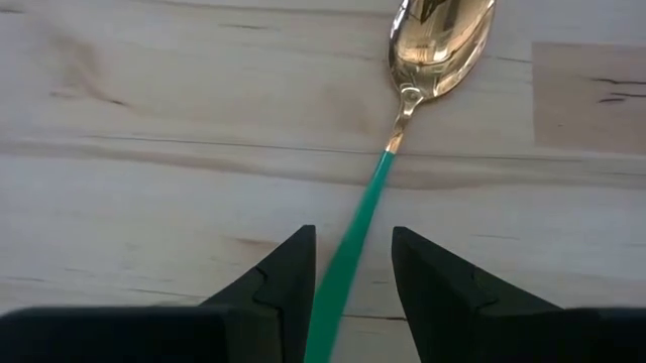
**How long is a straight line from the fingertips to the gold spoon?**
It measures 82mm.

